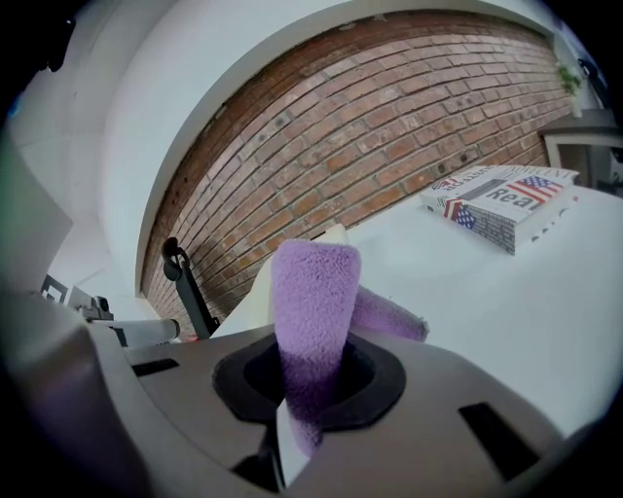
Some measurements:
Find out if the spot at <334, 217> is farther than 100 centimeters from the camera

No

Could you estimate how far the spot at <344, 157> is from the camera, in cm?

42.3 centimeters

Pick the nearer of the spot at <244, 180> and the spot at <439, 259>.

The spot at <439, 259>

In this picture, how far from the camera is the spot at <433, 239>, in cm?

18.7 centimeters

depth of the spot at <396, 160>
(in cm)

39.0 centimeters

What's the distance to the spot at <441, 167> from the camera position, in cm?

35.8 centimeters

Give the 3D distance separating the spot at <334, 217> and the spot at <244, 180>. (in cm)

37.7 centimeters

